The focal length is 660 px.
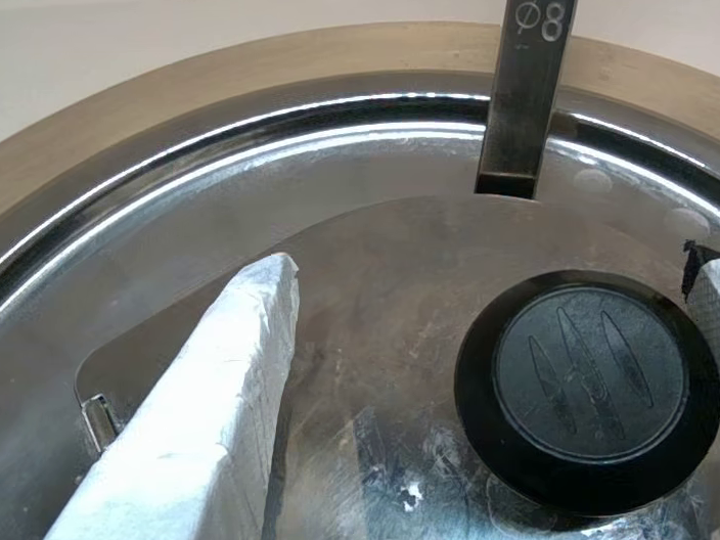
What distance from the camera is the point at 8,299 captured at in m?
0.161

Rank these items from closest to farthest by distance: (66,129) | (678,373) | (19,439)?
(678,373) → (19,439) → (66,129)

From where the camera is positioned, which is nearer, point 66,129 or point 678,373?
point 678,373

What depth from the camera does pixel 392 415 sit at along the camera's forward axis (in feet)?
0.463

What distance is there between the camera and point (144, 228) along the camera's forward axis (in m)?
0.171

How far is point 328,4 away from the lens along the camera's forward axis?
0.222 meters

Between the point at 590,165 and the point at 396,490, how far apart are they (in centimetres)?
10.0

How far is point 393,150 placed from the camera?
0.181 m

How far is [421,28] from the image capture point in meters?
0.202

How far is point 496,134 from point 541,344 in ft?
0.196

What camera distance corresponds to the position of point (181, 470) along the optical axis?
0.079 m

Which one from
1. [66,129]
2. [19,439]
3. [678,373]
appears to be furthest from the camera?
[66,129]

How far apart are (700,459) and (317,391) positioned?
79 mm

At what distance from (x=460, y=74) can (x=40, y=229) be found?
4.59 inches

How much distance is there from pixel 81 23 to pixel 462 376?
6.95 inches

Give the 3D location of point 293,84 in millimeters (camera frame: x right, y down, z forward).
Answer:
(-18, -52, 190)

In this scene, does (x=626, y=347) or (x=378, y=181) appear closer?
(x=626, y=347)

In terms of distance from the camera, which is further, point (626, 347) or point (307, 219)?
point (307, 219)

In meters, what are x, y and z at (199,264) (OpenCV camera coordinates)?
(-0.038, -0.001, 0.167)

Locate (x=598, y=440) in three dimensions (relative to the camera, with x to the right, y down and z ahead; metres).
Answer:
(0.042, 0.030, 0.111)

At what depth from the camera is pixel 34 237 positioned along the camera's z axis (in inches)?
6.59

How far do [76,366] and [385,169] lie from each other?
8.8cm

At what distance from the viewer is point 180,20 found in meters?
0.222
